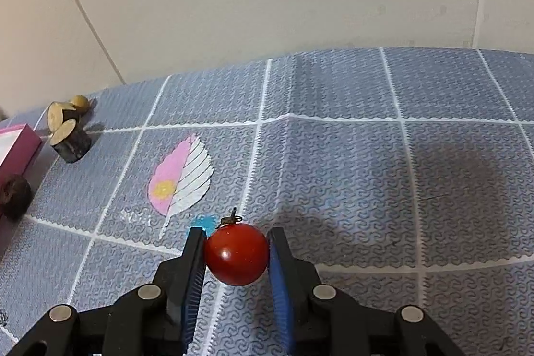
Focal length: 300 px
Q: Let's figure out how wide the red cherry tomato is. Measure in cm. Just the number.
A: 2.6
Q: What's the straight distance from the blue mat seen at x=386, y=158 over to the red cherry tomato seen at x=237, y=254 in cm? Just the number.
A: 11.8
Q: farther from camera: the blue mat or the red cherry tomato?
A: blue mat
